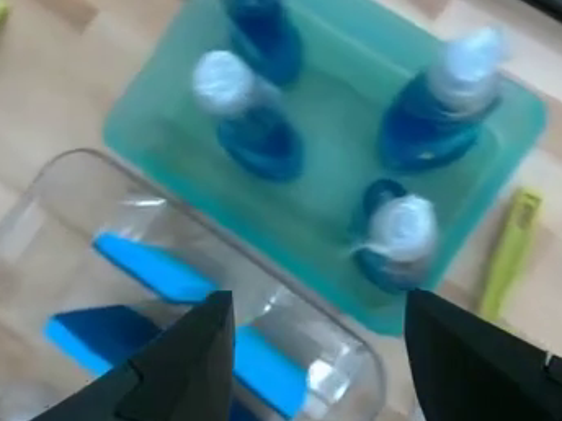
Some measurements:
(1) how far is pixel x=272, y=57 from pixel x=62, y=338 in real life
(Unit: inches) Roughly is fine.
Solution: 9 in
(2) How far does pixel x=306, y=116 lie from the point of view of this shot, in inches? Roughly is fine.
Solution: 17 in
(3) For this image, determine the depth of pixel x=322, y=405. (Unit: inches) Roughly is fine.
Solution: 16 in
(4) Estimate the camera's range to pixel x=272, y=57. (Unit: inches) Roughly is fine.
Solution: 15 in
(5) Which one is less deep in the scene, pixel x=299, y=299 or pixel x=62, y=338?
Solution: pixel x=62, y=338
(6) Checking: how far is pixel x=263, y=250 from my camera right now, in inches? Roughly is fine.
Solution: 17 in
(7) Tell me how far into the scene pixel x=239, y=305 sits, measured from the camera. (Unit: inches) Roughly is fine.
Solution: 16 in
